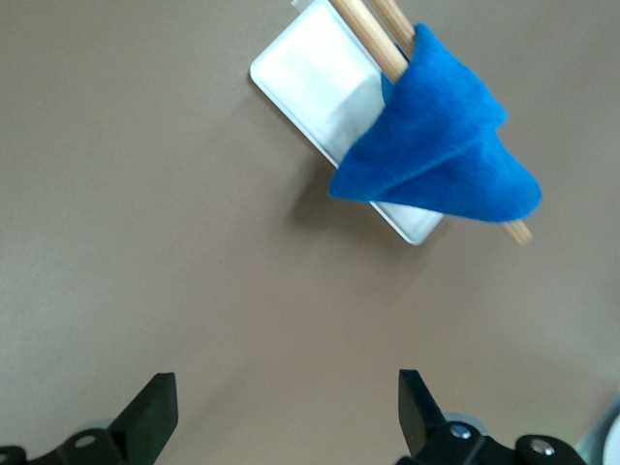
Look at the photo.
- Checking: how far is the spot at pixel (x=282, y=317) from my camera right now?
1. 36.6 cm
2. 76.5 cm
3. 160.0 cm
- 1.
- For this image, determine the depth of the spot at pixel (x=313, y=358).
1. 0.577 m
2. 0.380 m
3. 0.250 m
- 2.
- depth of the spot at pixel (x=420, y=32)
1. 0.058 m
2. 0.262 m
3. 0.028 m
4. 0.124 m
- 2.
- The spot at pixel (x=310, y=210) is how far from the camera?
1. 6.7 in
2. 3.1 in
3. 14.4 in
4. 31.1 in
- 3.
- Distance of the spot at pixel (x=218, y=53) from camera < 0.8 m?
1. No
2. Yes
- 2.
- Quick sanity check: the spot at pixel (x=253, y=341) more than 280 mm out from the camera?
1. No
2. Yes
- 2.
